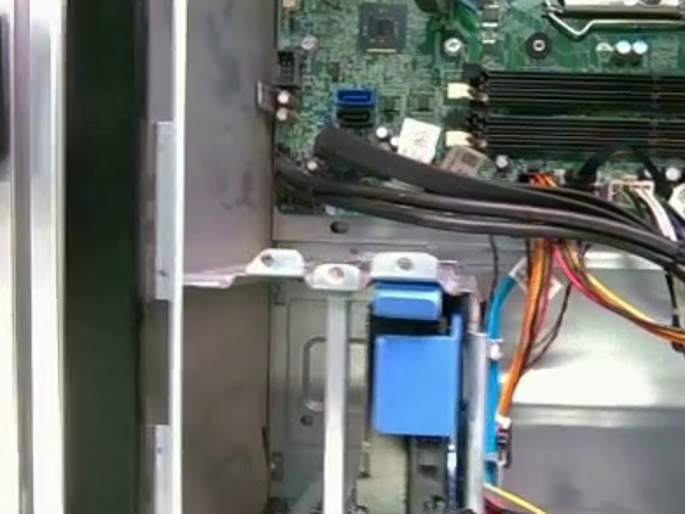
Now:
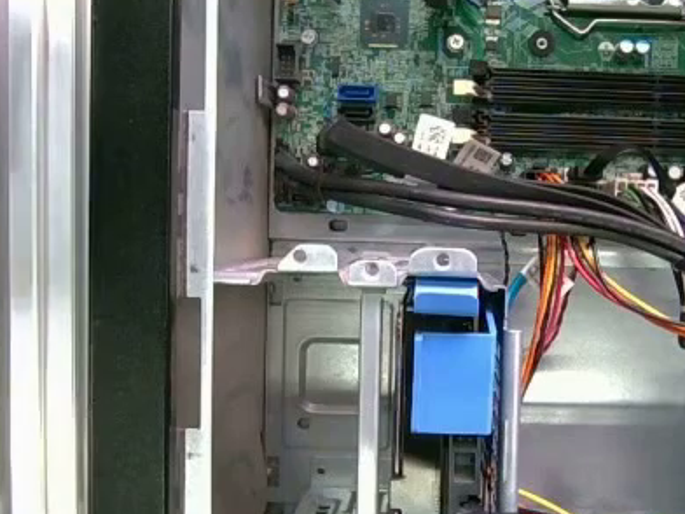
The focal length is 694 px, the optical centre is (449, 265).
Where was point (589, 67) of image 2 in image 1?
[587, 68]
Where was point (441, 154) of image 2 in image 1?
[426, 158]
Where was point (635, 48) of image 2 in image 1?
[632, 48]
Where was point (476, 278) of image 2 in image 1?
[436, 283]
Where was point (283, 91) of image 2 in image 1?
[283, 97]
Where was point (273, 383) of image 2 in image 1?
[277, 381]
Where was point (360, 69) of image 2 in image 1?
[360, 73]
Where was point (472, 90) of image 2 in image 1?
[467, 93]
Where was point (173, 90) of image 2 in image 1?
[141, 101]
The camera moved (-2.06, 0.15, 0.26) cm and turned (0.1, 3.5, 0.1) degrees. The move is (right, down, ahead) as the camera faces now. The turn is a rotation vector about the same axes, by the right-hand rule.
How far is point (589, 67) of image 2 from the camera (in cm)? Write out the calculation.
Same point in image 1: (587, 68)
Lens distortion: small
Corrected for the turn = (587, 68) rotated by (-0.1, -3.5, -0.1) degrees = (543, 71)
Disparity in x = 543 - 589 = -46 px
Pixels from centre = 543 - 449 = 94 px
Depth = (focal length * move right - pixels from centre * move ahead) / disparity = (694 * (-2.06) - 94 * 0.26) / (-46) = (-1429.64 - 24.44) / (-46) = -1454.08 / (-46) = 31.6 cm
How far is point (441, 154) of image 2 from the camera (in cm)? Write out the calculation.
Same point in image 1: (426, 158)
Lens distortion: small
Corrected for the turn = (426, 158) rotated by (-0.1, -3.5, -0.1) degrees = (383, 159)
Disparity in x = 383 - 441 = -58 px
Pixels from centre = 383 - 449 = -66 px
Depth = (focal length * move right - pixels from centre * move ahead) / disparity = (694 * (-2.06) - (-66) * 0.26) / (-58) = (-1429.64 - (-17.16)) / (-58) = -1412.48 / (-58) = 24.4 cm
